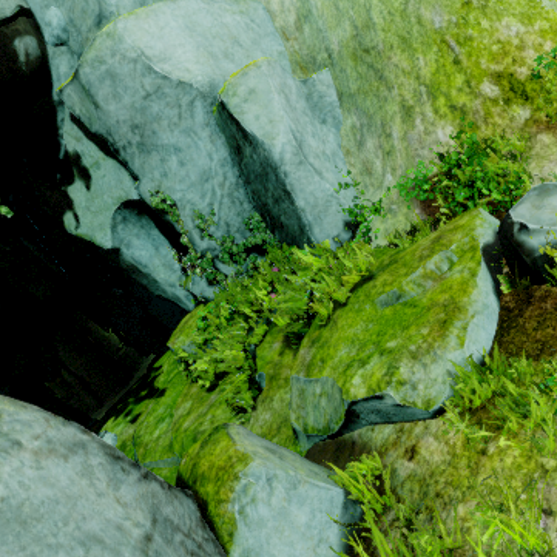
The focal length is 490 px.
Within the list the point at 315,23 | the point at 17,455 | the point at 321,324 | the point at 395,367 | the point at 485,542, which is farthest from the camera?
the point at 315,23

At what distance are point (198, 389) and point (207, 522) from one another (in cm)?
523

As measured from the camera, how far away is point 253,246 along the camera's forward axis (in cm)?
850

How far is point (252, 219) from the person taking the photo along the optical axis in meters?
8.18

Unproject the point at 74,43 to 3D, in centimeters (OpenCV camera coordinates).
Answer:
(-325, -377, 788)

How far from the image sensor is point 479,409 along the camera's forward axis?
336cm

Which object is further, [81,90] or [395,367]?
[81,90]

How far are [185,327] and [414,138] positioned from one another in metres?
5.03

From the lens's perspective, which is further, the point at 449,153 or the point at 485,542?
the point at 449,153

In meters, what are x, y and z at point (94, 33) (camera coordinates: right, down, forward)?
(-2.83, -3.81, 7.61)

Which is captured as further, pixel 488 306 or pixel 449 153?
pixel 449 153

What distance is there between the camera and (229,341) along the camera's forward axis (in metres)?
5.90

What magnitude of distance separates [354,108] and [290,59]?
138cm

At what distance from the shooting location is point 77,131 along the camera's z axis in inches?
334

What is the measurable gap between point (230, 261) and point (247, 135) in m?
2.30

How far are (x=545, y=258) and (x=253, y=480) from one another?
2576 millimetres

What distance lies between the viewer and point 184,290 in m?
9.36

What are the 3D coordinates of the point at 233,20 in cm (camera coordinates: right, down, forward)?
(-69, -401, 755)

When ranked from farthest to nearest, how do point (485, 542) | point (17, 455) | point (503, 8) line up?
point (503, 8) → point (485, 542) → point (17, 455)

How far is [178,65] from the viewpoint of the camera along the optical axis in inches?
278

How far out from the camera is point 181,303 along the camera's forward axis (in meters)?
9.57

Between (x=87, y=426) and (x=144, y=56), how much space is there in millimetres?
24560

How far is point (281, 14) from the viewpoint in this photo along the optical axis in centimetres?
771
